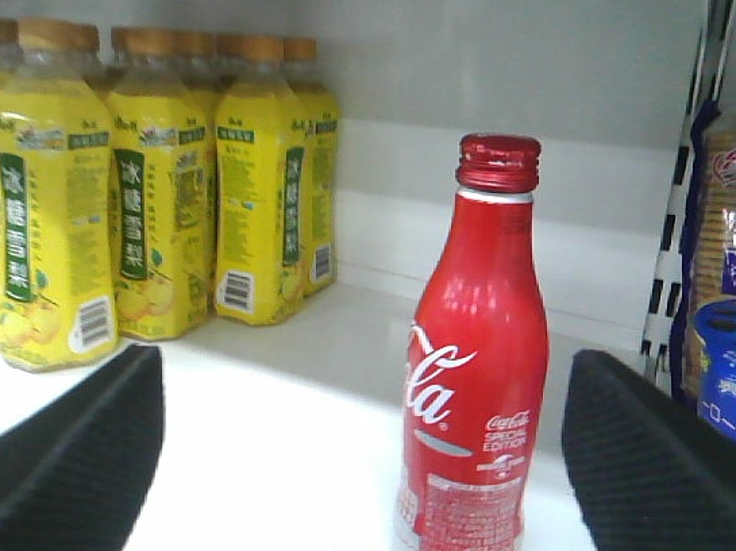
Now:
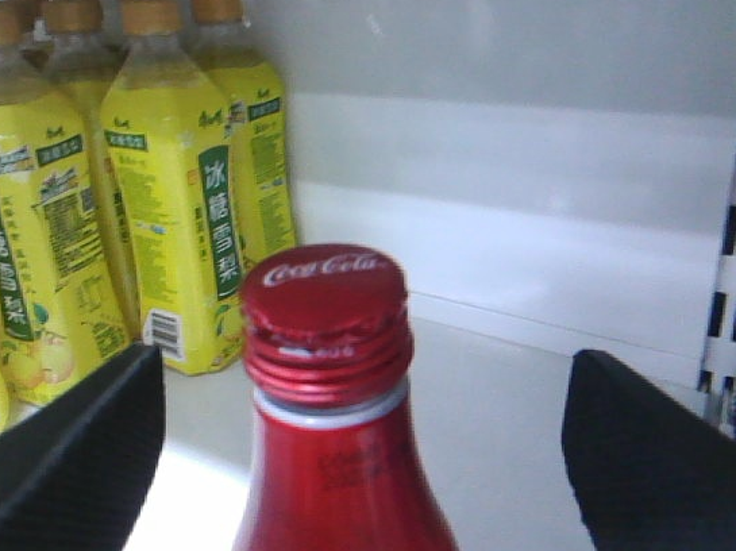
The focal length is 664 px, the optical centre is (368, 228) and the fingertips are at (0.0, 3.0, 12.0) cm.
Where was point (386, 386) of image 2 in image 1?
[527, 188]
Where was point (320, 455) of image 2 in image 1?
[496, 216]
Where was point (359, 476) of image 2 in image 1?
[513, 229]
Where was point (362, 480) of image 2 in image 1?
[513, 233]
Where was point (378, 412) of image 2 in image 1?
[524, 200]
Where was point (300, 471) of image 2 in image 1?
[485, 225]
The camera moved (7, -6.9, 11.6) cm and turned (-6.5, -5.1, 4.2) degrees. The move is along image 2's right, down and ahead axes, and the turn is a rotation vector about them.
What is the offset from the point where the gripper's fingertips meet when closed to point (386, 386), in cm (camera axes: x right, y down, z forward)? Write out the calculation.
In image 1: (527, 188)
Lens distortion: small
Corrected for the turn = (527, 188) rotated by (6.5, 5.1, -4.2) degrees = (588, 95)
Shift in y = 95 - 386 = -291 px
Pixels from centre = 95 - 228 = -133 px
Depth = (focal length * move down - pixels from centre * move ahead) / shift = (664 * (-6.9) - (-133) * 11.6) / (-291) = (-4581.6 - (-1542.8)) / (-291) = -3038.8 / (-291) = 10.4 cm
Right of the camera = (x - centre x) * depth / focal length = (386 - 368) * 10.4 / 664 = 0.3 cm
Down from the camera = (y - centre y) * depth / focal length = (386 - 228) * 10.4 / 664 = 2.5 cm
Offset = (right, down, depth) - fingertips = (0.3, 2.5, 10.4) - (0.0, 3.0, 12.0) = (0.3, -0.5, -1.6) cm
Between the fingers? maybe
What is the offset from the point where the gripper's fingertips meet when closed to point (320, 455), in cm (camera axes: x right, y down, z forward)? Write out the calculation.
In image 1: (496, 216)
Lens distortion: small
Corrected for the turn = (496, 216) rotated by (6.5, 5.1, -4.2) degrees = (556, 127)
Shift in y = 127 - 455 = -328 px
Pixels from centre = 127 - 228 = -101 px
Depth = (focal length * move down - pixels from centre * move ahead) / shift = (664 * (-6.9) - (-101) * 11.6) / (-328) = (-4581.6 - (-1171.6)) / (-328) = -3410 / (-328) = 10.4 cm
Right of the camera = (x - centre x) * depth / focal length = (320 - 368) * 10.4 / 664 = -0.8 cm
Down from the camera = (y - centre y) * depth / focal length = (455 - 228) * 10.4 / 664 = 3.6 cm
Offset = (right, down, depth) - fingertips = (-0.8, 3.6, 10.4) - (0.0, 3.0, 12.0) = (-0.8, 0.6, -1.6) cm
Between the fingers? yes
